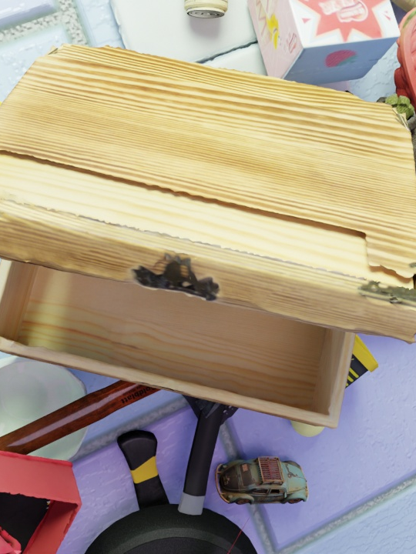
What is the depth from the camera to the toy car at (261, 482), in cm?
77.2
